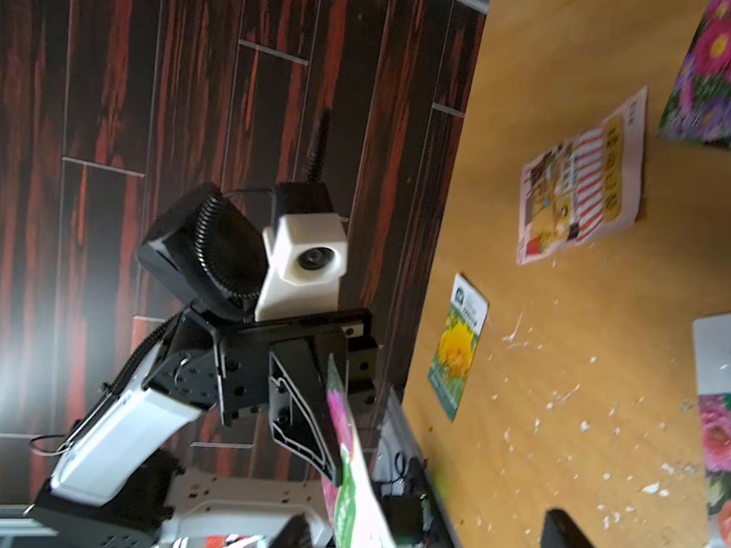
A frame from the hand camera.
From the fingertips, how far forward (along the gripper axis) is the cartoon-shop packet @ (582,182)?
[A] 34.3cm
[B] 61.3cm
[A] 34.3cm
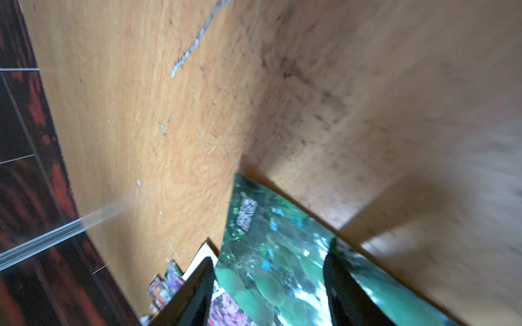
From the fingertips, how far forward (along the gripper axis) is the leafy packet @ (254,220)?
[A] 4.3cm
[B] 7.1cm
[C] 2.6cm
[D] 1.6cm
[C] 2.6cm
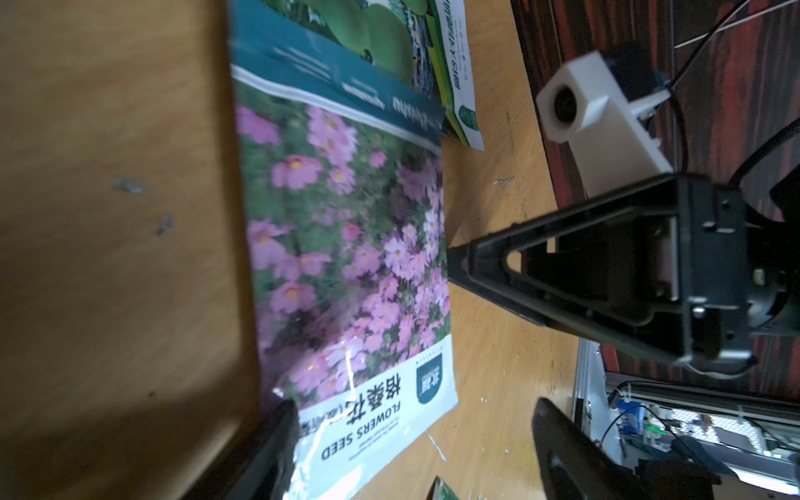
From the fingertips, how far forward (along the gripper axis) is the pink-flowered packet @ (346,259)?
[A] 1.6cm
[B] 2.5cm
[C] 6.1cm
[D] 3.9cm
[D] 3.9cm
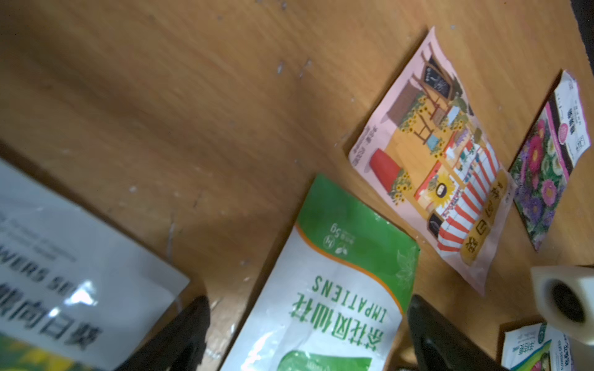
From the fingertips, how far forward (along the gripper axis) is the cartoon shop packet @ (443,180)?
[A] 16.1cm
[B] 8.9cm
[B] 8.9cm
